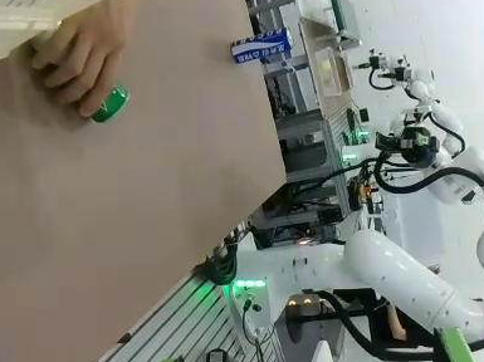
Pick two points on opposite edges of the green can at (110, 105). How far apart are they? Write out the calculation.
Real size ≈ 5.5 cm
Opposite edges: (98, 123), (124, 88)
Apparent size = √((124 - 98)² + (123 - 88)²) = 44 px
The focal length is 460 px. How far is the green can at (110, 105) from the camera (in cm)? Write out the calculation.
Distance = focal length × real size / apparent size = 460 × 5.5 / 44 = 57.5 cm
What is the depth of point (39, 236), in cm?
44.9
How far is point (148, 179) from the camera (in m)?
0.71
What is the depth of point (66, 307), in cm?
47.4
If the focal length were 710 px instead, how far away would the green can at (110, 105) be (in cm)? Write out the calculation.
Distance = focal length × real size / apparent size = 710 × 5.5 / 44 = 88.8 cm
